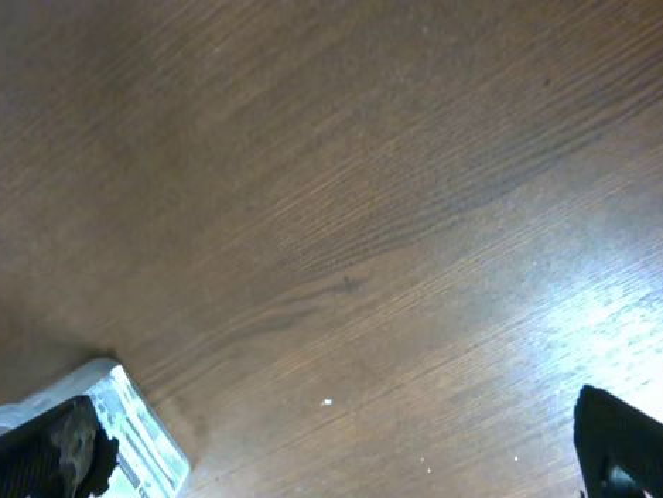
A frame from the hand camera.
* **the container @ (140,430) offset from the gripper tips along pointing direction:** 6.1 in
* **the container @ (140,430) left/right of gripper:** left
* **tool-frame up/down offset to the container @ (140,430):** 6.4 in down
